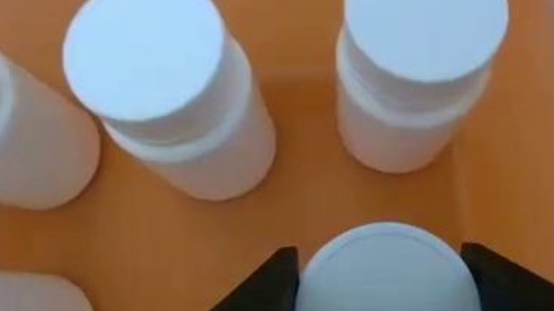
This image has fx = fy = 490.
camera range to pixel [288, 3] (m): 0.185
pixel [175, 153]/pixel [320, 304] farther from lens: pixel [175, 153]
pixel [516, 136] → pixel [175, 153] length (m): 0.114
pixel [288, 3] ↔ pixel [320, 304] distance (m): 0.129
